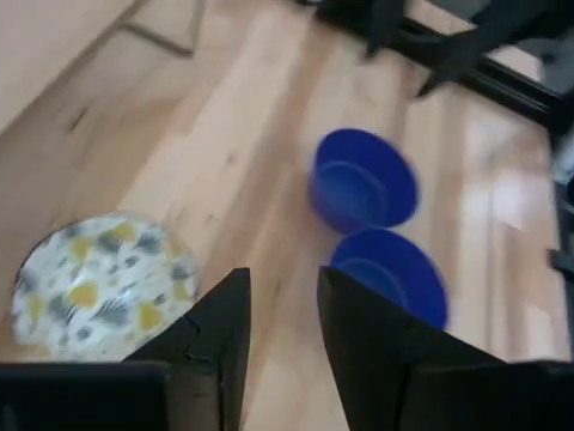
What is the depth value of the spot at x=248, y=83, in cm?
47.9

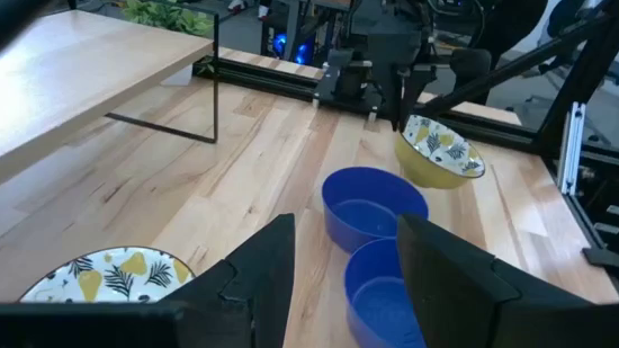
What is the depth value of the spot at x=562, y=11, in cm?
246.6

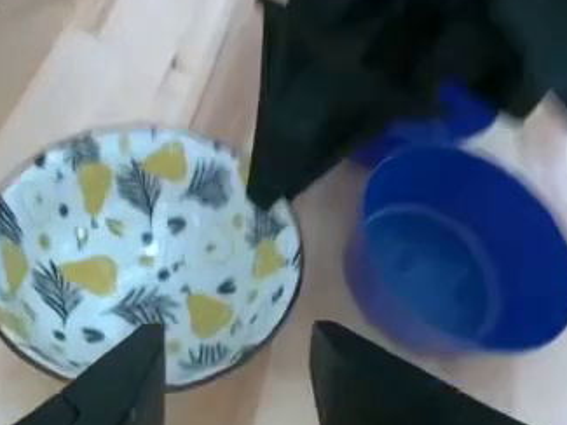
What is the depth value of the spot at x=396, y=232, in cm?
35.0

